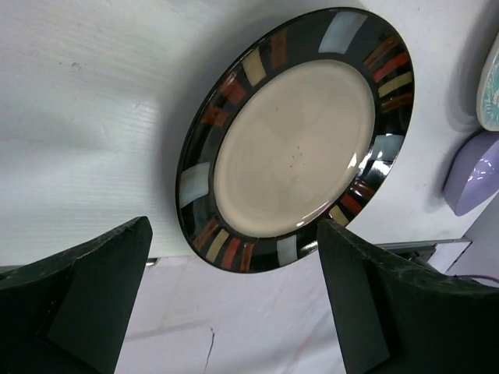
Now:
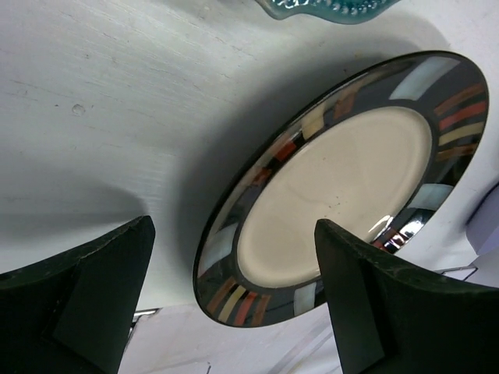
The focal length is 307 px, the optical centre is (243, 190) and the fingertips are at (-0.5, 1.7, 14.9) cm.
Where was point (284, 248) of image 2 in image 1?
[260, 198]
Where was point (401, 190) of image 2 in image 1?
[360, 142]
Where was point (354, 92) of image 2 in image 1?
[282, 43]
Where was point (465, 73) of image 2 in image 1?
[376, 27]
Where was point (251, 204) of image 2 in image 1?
[218, 147]
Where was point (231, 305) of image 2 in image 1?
[217, 248]
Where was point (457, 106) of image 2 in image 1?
[382, 58]
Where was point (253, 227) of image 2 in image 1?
[224, 172]
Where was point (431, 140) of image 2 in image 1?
[371, 92]
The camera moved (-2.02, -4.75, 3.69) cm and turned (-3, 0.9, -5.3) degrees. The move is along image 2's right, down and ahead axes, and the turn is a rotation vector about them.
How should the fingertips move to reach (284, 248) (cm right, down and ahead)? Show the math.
In image 1: (260, 198)
Lens distortion: small
Without the rotation = (260, 198) rotated by (3, -0.9, 5.3) degrees = (255, 183)
Parallax in y = 183 - 248 = -65 px
Pixels from centre = 183 - 190 = -7 px
Depth = (focal length · move down - pixels from centre · move ahead) / parallax = (307 · (-4.75) - (-7) · 3.69) / (-65) = (-1458.25 - (-25.83)) / (-65) = -1432.42 / (-65) = 22.0 cm
Right of the camera = (x - centre x) · depth / focal length = (284 - 243) · 22.0 / 307 = 2.9 cm
Down from the camera = (y - centre y) · depth / focal length = (248 - 190) · 22.0 / 307 = 4.2 cm
Offset = (right, down, depth) - fingertips = (2.9, 4.2, 22.0) - (-0.5, 1.7, 14.9) = (3.4, 2.5, 7.1) cm
Is that point where the fingertips would close? no
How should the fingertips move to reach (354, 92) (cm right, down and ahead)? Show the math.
In image 1: (282, 43)
Lens distortion: small
Without the rotation = (282, 43) rotated by (3, -0.9, 5.3) degrees = (293, 27)
Parallax in y = 27 - 92 = -65 px
Pixels from centre = 27 - 190 = -163 px
Depth = (focal length · move down - pixels from centre · move ahead) / parallax = (307 · (-4.75) - (-163) · 3.69) / (-65) = (-1458.25 - (-601.47)) / (-65) = -856.78 / (-65) = 13.2 cm
Right of the camera = (x - centre x) · depth / focal length = (354 - 243) · 13.2 / 307 = 4.8 cm
Down from the camera = (y - centre y) · depth / focal length = (92 - 190) · 13.2 / 307 = -4.2 cm
Offset = (right, down, depth) - fingertips = (4.8, -4.2, 13.2) - (-0.5, 1.7, 14.9) = (5.3, -5.9, -1.7) cm
Is that point where the fingertips would close? no
